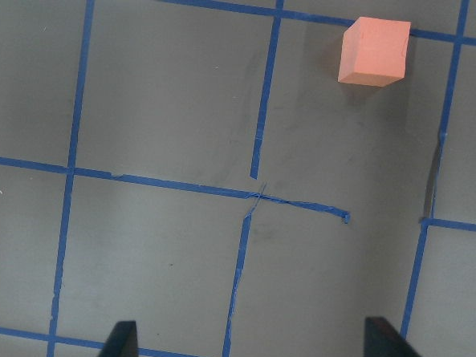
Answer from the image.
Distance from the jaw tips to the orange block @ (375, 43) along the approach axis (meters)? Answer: 0.283 m
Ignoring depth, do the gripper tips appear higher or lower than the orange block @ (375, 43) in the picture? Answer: lower
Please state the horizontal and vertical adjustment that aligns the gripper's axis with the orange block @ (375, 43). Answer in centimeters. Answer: 16.0 cm right, 19.9 cm up
